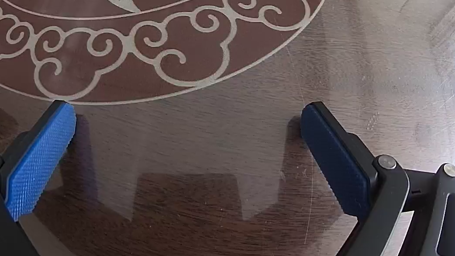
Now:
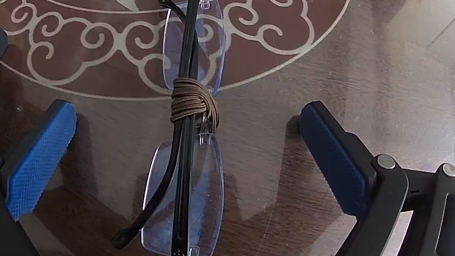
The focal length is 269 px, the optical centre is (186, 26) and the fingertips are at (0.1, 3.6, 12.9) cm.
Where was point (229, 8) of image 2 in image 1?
out of view
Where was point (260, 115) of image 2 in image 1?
[279, 89]
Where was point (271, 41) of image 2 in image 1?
[273, 20]
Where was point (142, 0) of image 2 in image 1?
[141, 0]
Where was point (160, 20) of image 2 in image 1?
[165, 17]
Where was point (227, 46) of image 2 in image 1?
[234, 31]
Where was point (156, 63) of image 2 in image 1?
[171, 59]
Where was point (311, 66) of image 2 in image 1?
[313, 37]
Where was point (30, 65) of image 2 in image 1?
[39, 84]
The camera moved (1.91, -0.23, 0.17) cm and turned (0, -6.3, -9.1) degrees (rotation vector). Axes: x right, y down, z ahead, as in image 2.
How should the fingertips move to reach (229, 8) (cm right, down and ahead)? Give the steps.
Same point in image 1: out of view, so can't triangulate
Depth ≈ 15.1 cm
Right of the camera = (x - centre x) × depth / focal length = (229 - 186) × 15.1 / 269 = 2.4 cm
Down from the camera = (y - centre y) × depth / focal length = (8 - 26) × 15.1 / 269 = -1.0 cm
Offset = (right, down, depth) - fingertips = (2.4, -1.0, 15.1) - (0.1, 3.6, 12.9) = (2.3, -4.6, 2.2) cm
Between the fingers? no
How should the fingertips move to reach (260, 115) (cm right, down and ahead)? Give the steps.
Same point in image 1: (279, 89)
Lens distortion: small
Without the rotation = (279, 89) rotated by (0, 6.3, 9.1) degrees = (302, 109)
Shift in x = 302 - 260 = 42 px
Pixels from centre = 302 - 186 = 116 px
Depth = (focal length × move right - pixels from centre × move ahead) / shift = (269 × 1.91 - 116 × 0.17) / 42 = (513.79 - 19.72) / 42 = 494.07 / 42 = 11.8 cm
Right of the camera ≈ 3.5 cm
Down from the camera ≈ 4.2 cm
Offset = (right, down, depth) - fingertips = (3.5, 4.2, 11.8) - (0.1, 3.6, 12.9) = (3.4, 0.6, -1.1) cm
Between the fingers? maybe
